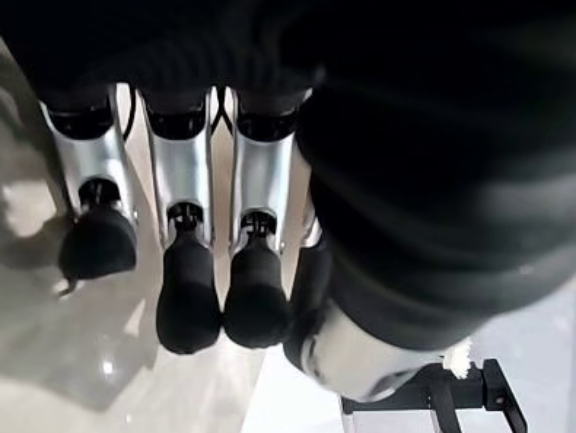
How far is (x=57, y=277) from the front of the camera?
113 millimetres

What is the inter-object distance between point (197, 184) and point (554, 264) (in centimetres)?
9.3

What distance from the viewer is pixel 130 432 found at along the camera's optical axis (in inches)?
4.82

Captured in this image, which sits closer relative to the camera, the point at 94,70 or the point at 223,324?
the point at 94,70

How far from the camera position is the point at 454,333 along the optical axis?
0.080 meters

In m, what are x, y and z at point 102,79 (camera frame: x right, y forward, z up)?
(-0.032, 0.082, 0.024)

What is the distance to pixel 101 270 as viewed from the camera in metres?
0.116

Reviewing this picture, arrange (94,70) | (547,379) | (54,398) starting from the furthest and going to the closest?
1. (547,379)
2. (54,398)
3. (94,70)

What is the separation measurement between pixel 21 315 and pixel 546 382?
0.732 meters

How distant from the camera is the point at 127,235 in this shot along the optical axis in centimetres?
12.1

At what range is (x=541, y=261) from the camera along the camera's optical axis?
0.066m

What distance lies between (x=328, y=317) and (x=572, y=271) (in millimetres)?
42

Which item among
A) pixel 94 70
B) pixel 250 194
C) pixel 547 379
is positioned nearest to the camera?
pixel 94 70

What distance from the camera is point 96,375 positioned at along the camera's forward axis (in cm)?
11.8

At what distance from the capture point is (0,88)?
114 mm

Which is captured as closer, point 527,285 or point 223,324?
point 527,285

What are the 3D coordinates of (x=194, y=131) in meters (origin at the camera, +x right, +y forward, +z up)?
(-0.025, 0.123, 0.022)

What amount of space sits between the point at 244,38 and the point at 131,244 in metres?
0.075

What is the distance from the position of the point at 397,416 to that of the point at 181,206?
0.666 metres

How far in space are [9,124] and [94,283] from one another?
4.6 cm

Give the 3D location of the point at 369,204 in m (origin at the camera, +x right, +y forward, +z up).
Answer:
(0.011, 0.068, 0.001)

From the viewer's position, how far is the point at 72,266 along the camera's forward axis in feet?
0.375

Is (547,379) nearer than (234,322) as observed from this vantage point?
No
